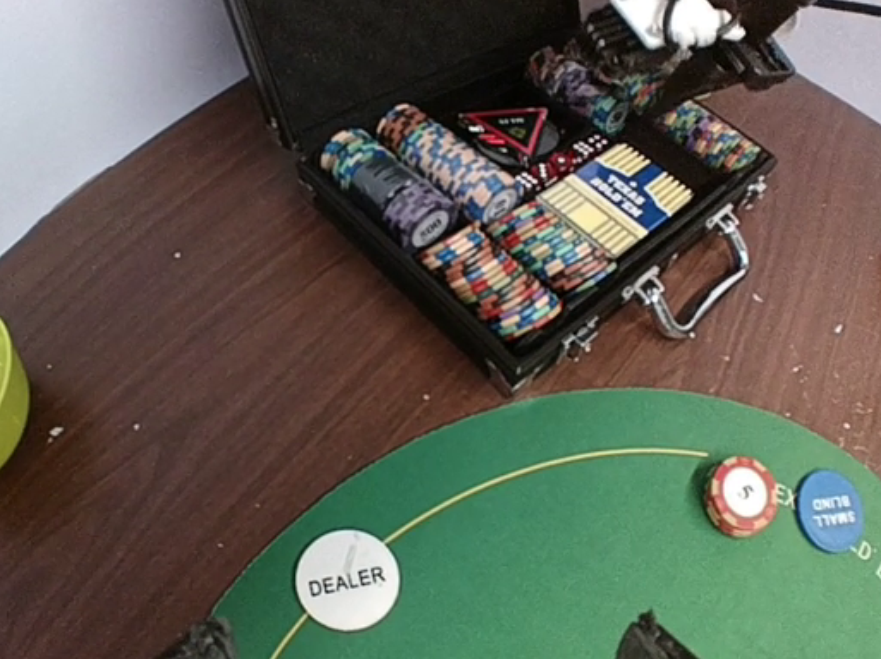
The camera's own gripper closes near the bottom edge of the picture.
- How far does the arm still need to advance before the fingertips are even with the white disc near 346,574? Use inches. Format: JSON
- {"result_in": 4.8}
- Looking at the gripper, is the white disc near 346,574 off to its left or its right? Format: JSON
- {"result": "left"}
